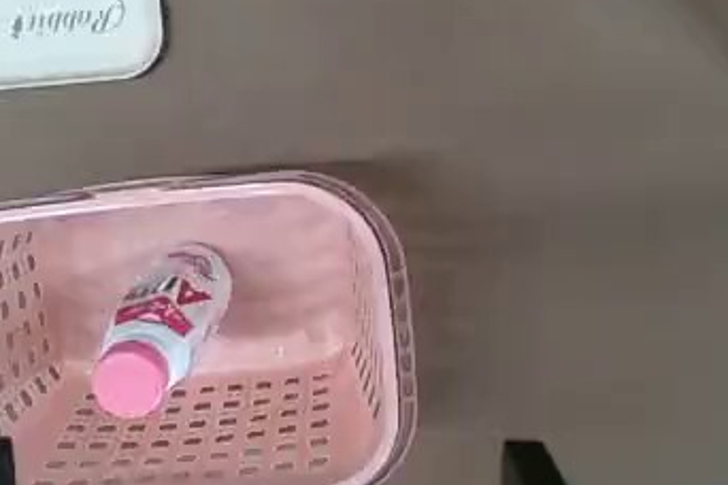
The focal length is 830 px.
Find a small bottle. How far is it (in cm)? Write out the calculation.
Location: (164, 320)
Edge pixels: (120, 306), (194, 352)
Apparent size = sqrt((194 - 120)^2 + (352 - 306)^2) = 87 px
Physical size ≈ 5.3 cm
Depth = focal length * physical size / apparent size = 830 * 5.3 / 87 = 50.6 cm
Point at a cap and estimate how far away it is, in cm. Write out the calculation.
Location: (130, 379)
Edge pixels: (103, 407), (159, 352)
Apparent size = sqrt((159 - 103)^2 + (407 - 352)^2) = 78 px
Physical size ≈ 4.1 cm
Depth = focal length * physical size / apparent size = 830 * 4.1 / 78 = 43.6 cm
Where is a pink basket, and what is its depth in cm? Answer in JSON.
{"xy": [296, 405], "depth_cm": 59.2}
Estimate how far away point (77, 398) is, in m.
0.628
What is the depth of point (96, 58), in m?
0.617
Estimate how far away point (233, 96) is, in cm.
62.2
